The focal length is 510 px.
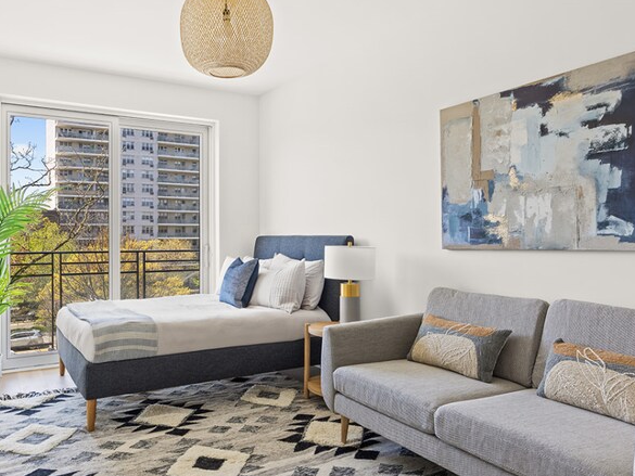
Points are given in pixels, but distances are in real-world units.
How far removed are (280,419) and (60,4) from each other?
9.98 ft

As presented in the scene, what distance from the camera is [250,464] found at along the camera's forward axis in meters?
2.55

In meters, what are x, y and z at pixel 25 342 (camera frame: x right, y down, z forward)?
(-2.66, 0.95, 4.23)

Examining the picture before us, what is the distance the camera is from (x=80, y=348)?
2.99m

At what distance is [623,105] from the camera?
2.65m

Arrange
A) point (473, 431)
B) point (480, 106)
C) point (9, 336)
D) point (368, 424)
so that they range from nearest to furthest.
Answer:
point (473, 431) < point (368, 424) < point (480, 106) < point (9, 336)

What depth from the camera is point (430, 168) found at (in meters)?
3.61

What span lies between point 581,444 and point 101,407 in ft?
8.92

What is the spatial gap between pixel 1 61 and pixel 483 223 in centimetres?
397

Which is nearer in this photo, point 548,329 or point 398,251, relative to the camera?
point 548,329

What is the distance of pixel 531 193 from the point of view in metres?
3.01

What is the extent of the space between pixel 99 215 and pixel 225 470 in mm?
3034

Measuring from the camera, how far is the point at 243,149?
5413 millimetres

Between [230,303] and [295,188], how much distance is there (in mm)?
1444

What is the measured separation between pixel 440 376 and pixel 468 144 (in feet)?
4.71

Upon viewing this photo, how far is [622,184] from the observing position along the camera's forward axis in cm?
265

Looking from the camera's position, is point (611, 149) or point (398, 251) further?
point (398, 251)

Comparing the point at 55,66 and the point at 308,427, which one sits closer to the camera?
the point at 308,427

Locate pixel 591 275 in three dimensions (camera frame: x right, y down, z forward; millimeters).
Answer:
(1305, 193, 2799)

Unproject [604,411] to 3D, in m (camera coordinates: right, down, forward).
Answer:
(1.09, 0.68, 2.22)

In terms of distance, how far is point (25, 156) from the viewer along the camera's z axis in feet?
14.0

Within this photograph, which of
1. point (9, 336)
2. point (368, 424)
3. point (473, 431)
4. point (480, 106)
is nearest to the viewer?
point (473, 431)

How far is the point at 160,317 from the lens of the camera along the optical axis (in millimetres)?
3323
